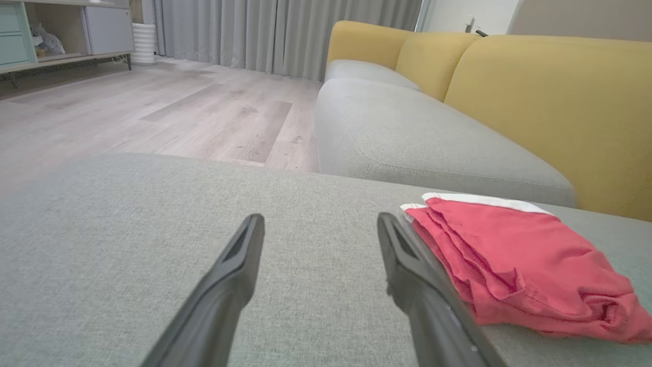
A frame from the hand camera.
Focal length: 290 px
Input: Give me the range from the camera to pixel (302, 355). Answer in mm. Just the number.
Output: 158
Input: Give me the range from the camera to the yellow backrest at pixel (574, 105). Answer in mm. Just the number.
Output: 761
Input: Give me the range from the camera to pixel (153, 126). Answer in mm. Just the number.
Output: 1403
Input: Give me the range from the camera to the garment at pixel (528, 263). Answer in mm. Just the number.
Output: 206
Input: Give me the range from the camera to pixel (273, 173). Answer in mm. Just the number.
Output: 382
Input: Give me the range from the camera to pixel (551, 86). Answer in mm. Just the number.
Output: 858
